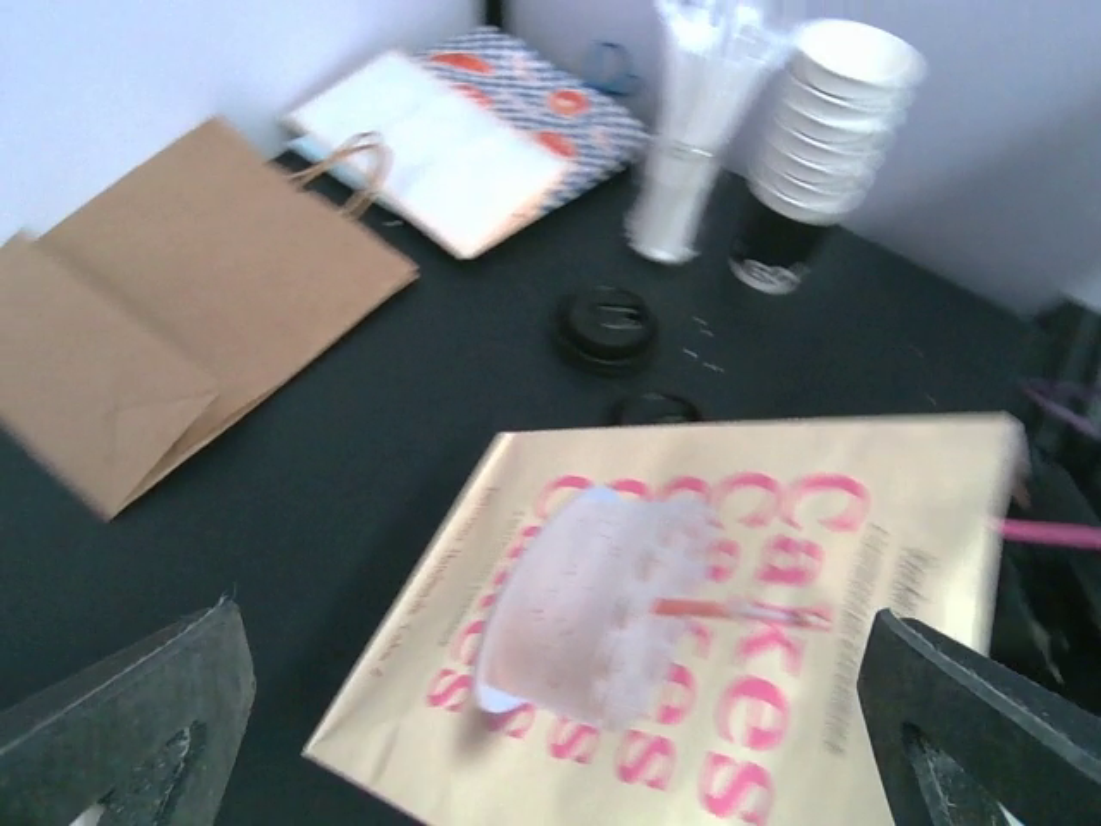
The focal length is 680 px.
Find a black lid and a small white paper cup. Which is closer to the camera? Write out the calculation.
Black lid: at (606, 327), depth ≈ 55.6 cm
Small white paper cup: at (854, 61), depth ≈ 48.6 cm
Depths: 48.6 < 55.6
Closer to the camera: small white paper cup
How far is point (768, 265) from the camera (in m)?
0.611
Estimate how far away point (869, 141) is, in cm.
50.2
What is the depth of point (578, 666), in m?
0.277
